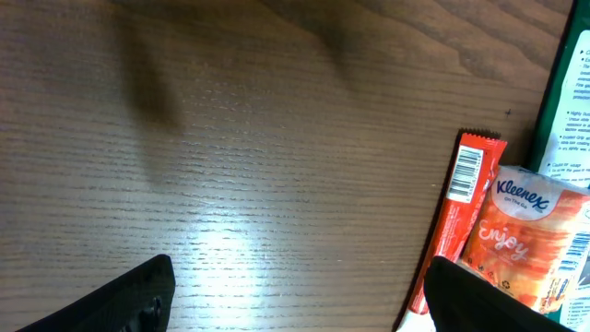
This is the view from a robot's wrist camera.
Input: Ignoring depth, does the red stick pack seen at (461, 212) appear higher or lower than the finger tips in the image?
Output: The red stick pack seen at (461, 212) is higher in the image.
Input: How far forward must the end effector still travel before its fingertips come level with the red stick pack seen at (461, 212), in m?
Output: The approach depth from the fingertips to the red stick pack seen at (461, 212) is about 0.083 m.
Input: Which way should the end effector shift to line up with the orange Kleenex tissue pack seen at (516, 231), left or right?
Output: With the gripper as reference, the orange Kleenex tissue pack seen at (516, 231) sits to the right.
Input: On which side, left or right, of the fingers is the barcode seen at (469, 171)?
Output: With respect to the fingers, the barcode seen at (469, 171) is located on the right.
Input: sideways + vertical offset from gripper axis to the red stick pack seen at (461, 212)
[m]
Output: The in-plane displacement from the gripper axis to the red stick pack seen at (461, 212) amounts to 0.103 m to the right and 0.035 m down.
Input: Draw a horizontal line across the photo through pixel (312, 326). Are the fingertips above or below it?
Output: In the photo, the fingertips are above pixel (312, 326).
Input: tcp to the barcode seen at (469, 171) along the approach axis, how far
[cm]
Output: Only counting the approach direction, the barcode seen at (469, 171) is forward of the fingertip plane by 8.9 cm.
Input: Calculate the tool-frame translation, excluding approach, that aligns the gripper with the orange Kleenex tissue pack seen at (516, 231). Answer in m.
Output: The alignment correction needed for the orange Kleenex tissue pack seen at (516, 231) in the gripper's own frame is 0.127 m to the right and 0.037 m down.
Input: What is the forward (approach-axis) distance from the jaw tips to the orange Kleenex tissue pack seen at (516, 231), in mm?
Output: The remaining forward travel before the fingers are even with the orange Kleenex tissue pack seen at (516, 231) is 67 mm.
